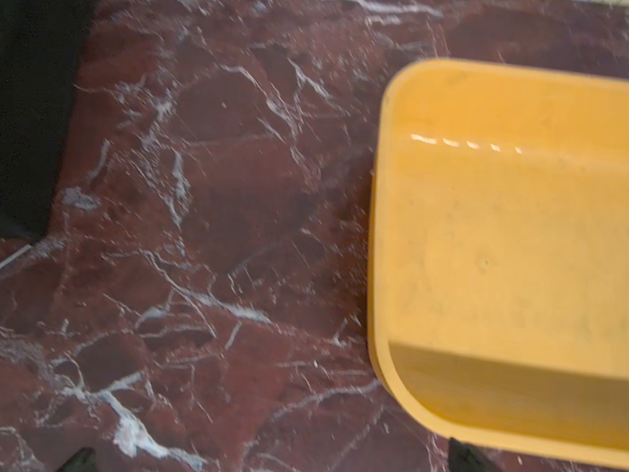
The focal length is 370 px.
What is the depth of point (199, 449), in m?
0.258
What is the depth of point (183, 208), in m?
0.311
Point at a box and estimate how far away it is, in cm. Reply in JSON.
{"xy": [576, 265], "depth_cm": 30.5}
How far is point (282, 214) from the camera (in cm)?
31.2
